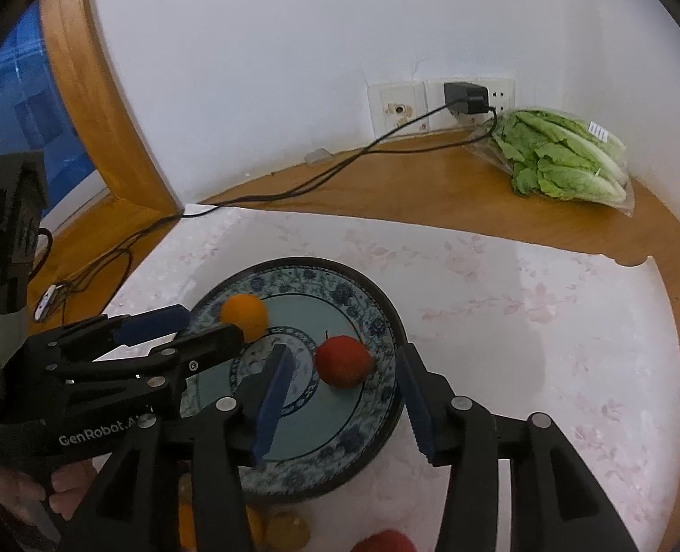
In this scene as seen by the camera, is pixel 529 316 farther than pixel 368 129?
No

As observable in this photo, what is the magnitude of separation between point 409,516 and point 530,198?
30.9cm

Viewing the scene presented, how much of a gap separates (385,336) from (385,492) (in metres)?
0.09

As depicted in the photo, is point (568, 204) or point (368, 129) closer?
point (568, 204)

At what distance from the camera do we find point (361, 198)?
29.9 cm

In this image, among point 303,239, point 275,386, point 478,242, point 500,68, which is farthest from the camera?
point 500,68

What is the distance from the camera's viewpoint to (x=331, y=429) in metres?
0.14

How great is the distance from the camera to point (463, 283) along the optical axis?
0.19 m

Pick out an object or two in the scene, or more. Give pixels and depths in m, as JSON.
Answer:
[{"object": "cloth", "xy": [549, 337], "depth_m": 0.145}, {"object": "apple", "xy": [342, 361], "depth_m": 0.143}]

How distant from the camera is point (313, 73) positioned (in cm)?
30.3

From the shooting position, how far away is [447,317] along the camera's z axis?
0.582 feet

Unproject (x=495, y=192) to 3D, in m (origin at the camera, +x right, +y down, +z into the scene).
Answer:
(0.170, -0.093, 0.264)

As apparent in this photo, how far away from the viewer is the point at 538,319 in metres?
0.16

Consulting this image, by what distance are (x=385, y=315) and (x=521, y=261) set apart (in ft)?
0.41

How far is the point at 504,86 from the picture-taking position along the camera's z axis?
1.081 ft

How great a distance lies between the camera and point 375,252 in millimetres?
236

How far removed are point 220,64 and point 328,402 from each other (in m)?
0.40

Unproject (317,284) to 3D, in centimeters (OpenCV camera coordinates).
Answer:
(-1.7, 0.6, 20.8)
